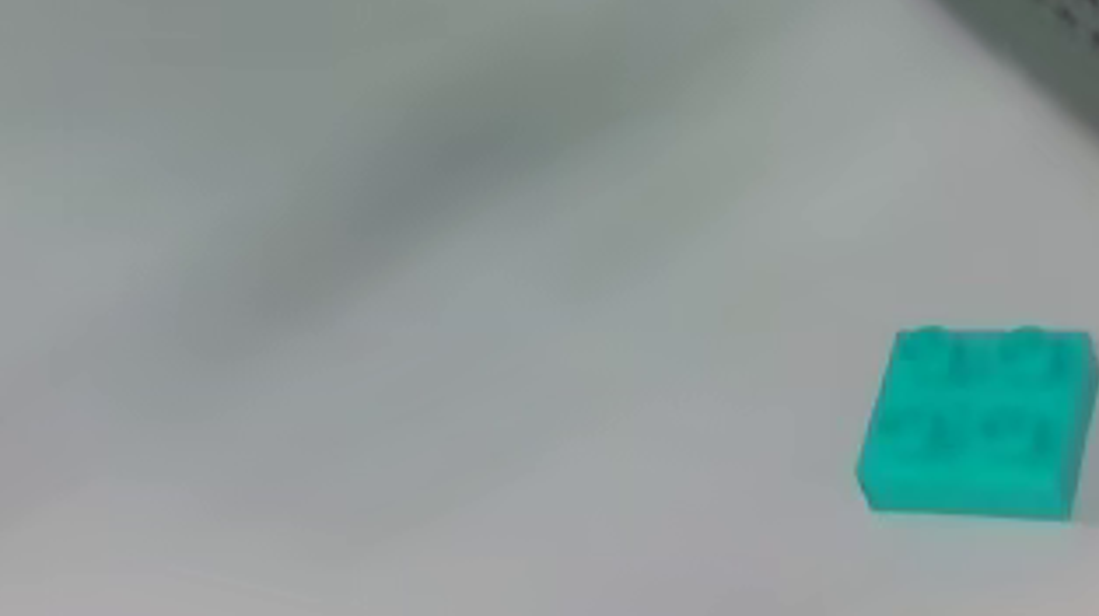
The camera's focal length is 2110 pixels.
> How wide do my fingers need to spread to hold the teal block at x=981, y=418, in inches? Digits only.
1.3
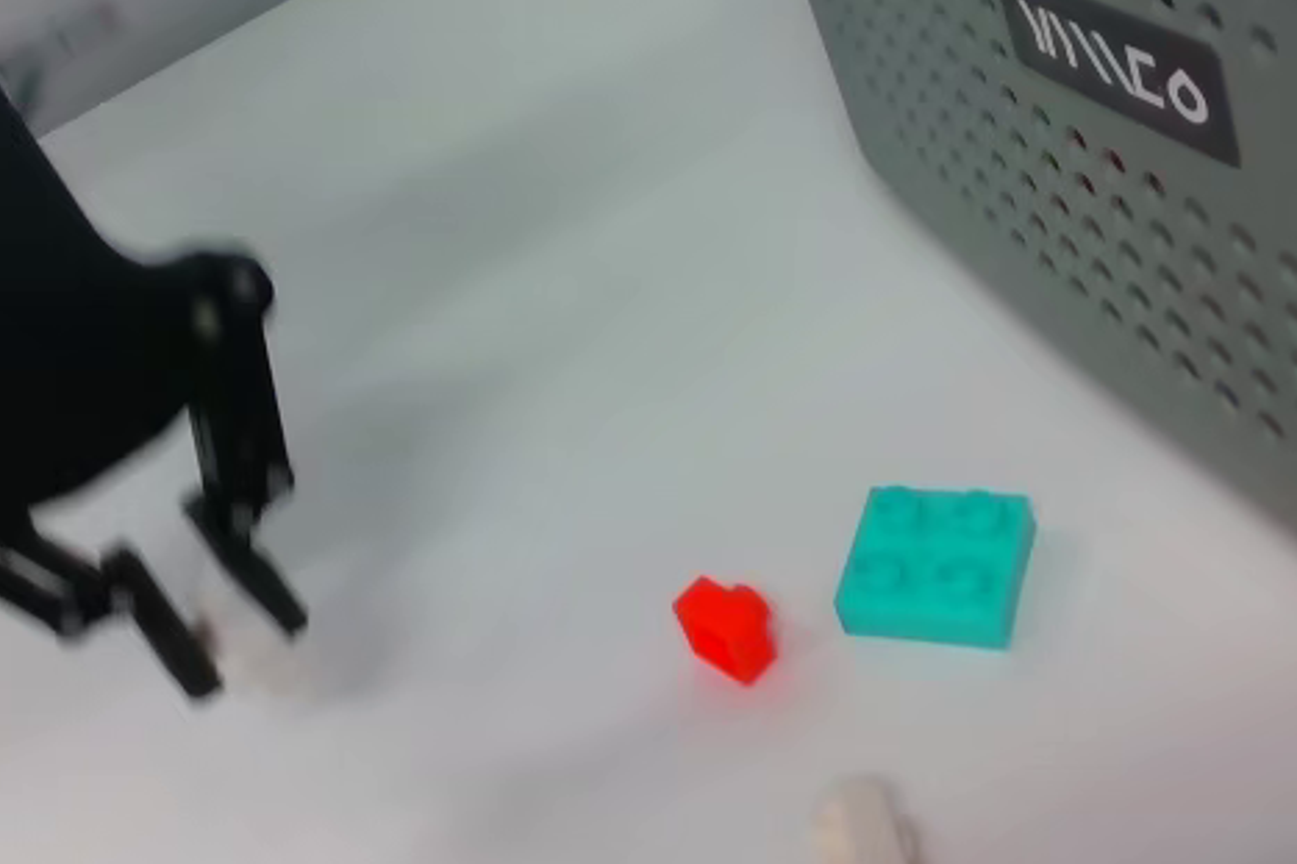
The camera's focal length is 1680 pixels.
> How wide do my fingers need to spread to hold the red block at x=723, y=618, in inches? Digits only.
0.8
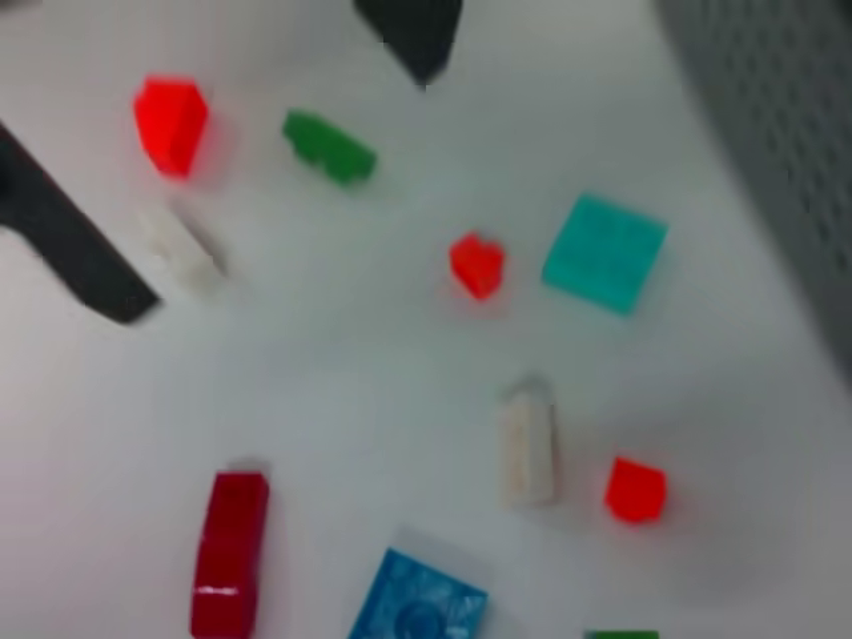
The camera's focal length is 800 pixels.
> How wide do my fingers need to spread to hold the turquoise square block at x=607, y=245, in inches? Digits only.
1.2
